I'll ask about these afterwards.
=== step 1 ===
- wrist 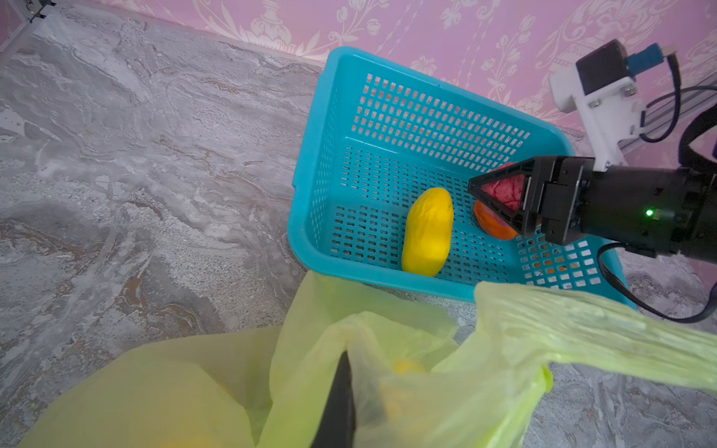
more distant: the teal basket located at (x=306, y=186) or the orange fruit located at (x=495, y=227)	The orange fruit
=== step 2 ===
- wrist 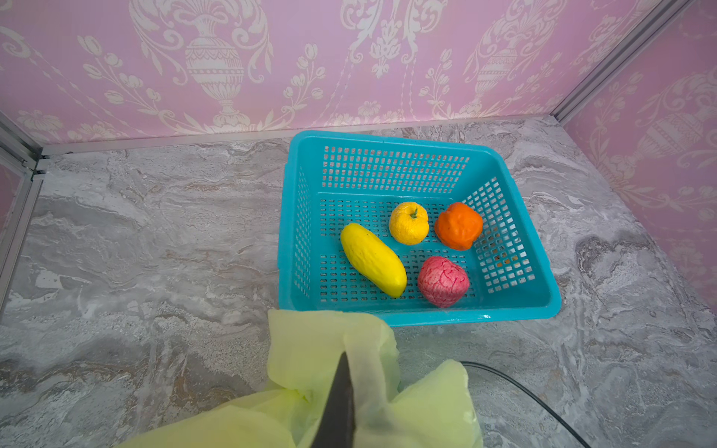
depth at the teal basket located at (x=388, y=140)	398 mm
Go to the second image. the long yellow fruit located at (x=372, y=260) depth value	359 mm
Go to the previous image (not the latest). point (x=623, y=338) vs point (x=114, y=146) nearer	Point (x=623, y=338)
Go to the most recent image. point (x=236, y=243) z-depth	388 mm
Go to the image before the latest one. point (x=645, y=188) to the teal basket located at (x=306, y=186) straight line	250 mm
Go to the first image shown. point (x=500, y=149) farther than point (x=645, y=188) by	207 mm
